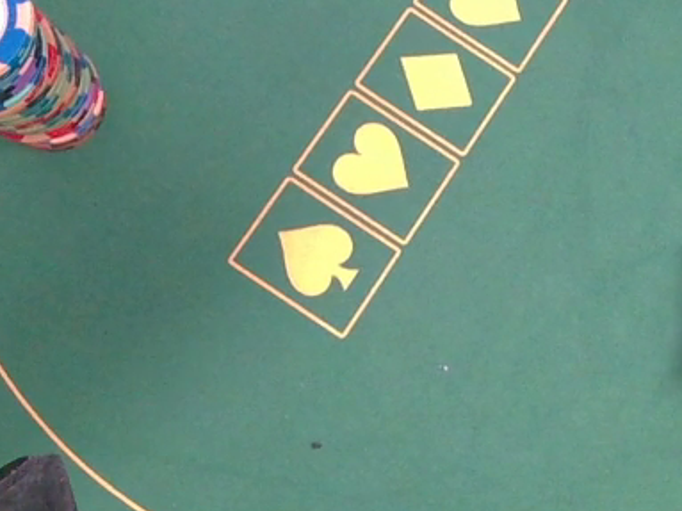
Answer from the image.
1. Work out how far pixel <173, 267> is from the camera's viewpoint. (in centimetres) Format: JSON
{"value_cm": 28.3}
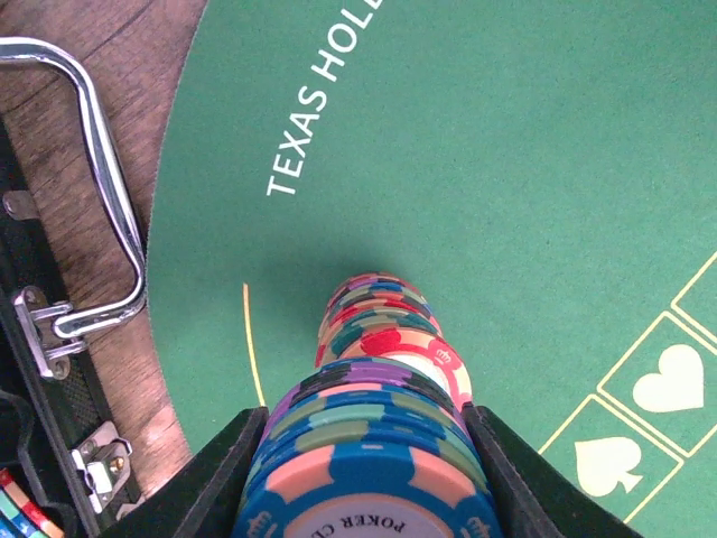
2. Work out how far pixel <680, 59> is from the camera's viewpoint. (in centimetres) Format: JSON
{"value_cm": 16.2}
